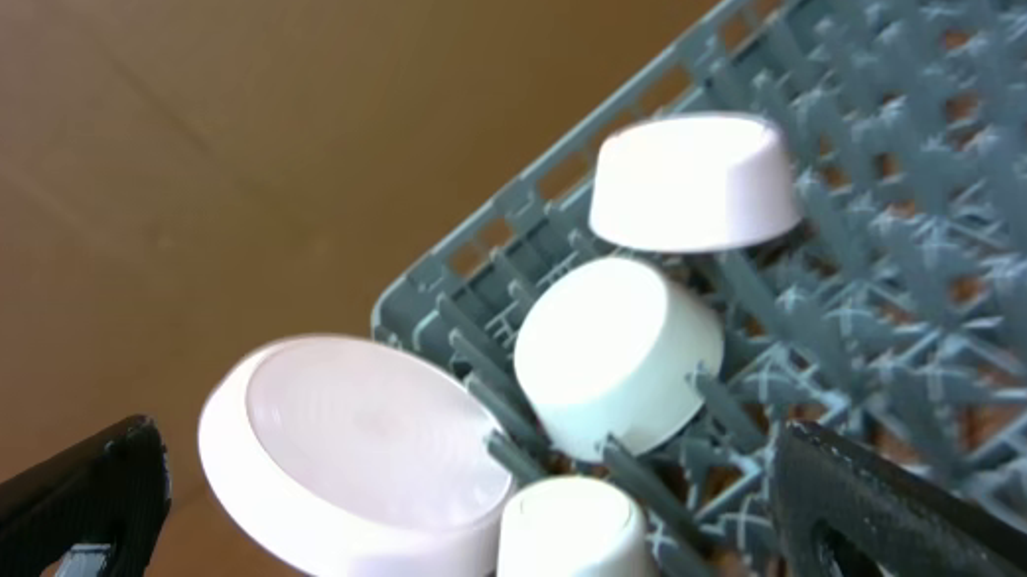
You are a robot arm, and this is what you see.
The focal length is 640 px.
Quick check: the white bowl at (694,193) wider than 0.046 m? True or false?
true

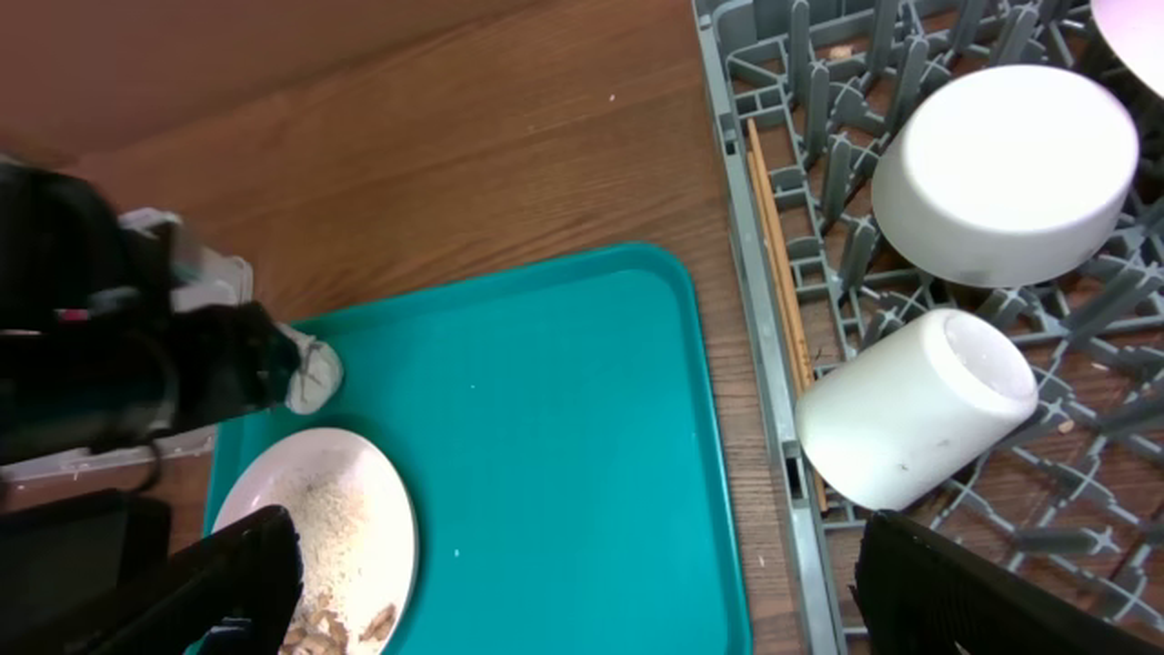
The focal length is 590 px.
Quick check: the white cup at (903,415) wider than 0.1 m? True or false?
false

